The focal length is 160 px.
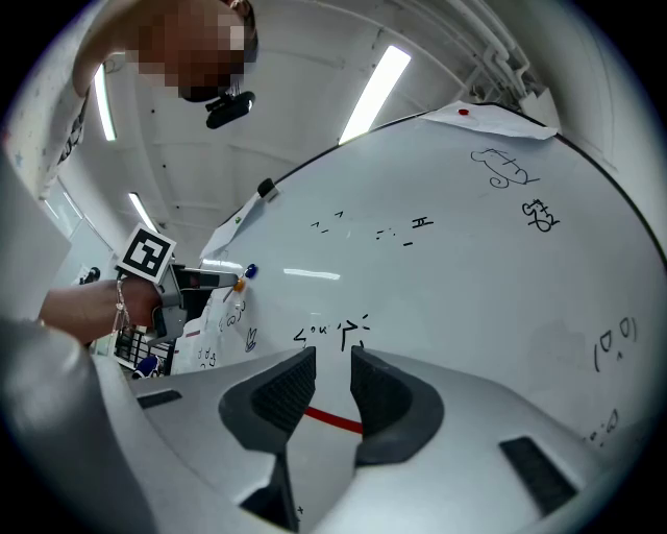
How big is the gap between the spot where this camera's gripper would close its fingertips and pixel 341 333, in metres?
0.050

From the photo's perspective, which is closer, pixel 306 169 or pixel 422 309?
pixel 422 309

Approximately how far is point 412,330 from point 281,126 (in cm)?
273.9

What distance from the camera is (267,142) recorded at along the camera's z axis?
6.232ft

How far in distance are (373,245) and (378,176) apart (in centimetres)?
14.7

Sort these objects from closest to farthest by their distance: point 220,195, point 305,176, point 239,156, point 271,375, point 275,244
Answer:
point 271,375 → point 275,244 → point 305,176 → point 239,156 → point 220,195

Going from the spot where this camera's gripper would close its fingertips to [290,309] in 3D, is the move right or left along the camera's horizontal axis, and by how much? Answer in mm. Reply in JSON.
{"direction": "left", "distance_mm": 49}

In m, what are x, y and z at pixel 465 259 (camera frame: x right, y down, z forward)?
(0.126, -0.009, 0.124)

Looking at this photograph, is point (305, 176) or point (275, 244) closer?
point (275, 244)

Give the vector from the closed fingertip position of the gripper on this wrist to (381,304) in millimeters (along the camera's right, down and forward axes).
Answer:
(54, -18, 40)

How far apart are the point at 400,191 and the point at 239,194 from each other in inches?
131.01

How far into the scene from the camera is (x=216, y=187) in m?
2.402

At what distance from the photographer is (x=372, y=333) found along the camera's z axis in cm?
13.8

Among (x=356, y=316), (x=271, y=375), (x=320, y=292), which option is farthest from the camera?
(x=320, y=292)

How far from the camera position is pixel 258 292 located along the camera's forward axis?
25.2 centimetres

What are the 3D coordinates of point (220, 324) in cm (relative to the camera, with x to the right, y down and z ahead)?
(-23.0, 11.6, 27.2)

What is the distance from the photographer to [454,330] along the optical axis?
10.4cm

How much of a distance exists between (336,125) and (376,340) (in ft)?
8.582

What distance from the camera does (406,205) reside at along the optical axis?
0.186 meters

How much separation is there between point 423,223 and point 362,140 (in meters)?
0.363

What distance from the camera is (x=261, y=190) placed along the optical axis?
438 millimetres

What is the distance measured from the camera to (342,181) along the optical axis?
0.290m

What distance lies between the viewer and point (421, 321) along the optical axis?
0.121 meters

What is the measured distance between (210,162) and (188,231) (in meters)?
2.145

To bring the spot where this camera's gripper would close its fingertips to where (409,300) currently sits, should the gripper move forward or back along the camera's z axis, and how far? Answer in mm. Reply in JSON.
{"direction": "forward", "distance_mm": 28}

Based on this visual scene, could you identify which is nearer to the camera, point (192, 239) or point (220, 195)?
point (220, 195)

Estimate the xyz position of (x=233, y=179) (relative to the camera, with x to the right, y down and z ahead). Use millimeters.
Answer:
(-1789, -1599, 2351)
